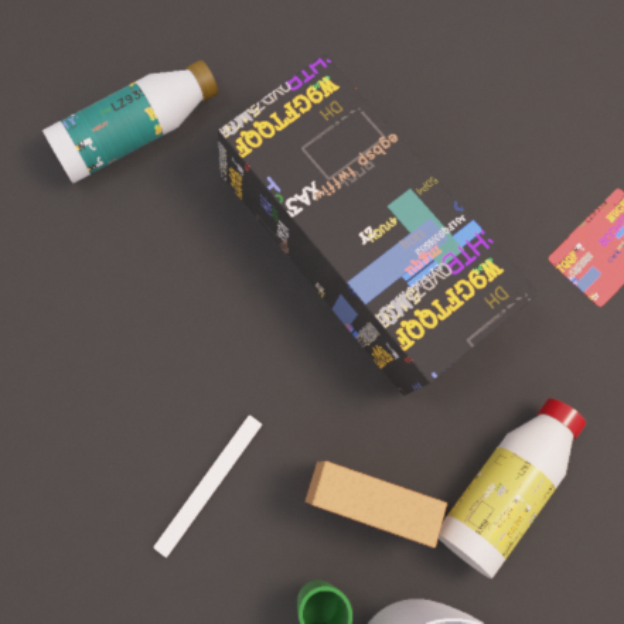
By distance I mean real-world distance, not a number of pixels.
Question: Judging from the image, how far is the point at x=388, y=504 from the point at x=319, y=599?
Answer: roughly 9.5 centimetres

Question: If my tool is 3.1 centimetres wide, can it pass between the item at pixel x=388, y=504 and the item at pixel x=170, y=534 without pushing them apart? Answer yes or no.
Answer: yes

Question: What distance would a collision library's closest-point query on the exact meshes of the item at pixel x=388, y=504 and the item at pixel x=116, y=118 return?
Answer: roughly 27.6 centimetres

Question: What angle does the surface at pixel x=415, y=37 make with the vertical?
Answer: roughly 90 degrees

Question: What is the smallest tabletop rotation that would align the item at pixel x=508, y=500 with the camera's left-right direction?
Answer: roughly 51 degrees

